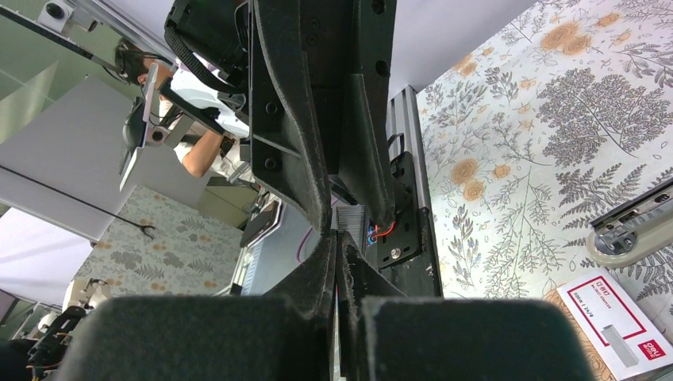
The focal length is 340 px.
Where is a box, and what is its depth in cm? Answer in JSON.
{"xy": [629, 343], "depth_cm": 22.7}
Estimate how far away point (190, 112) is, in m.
0.497
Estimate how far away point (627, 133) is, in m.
0.315
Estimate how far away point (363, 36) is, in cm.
16.7
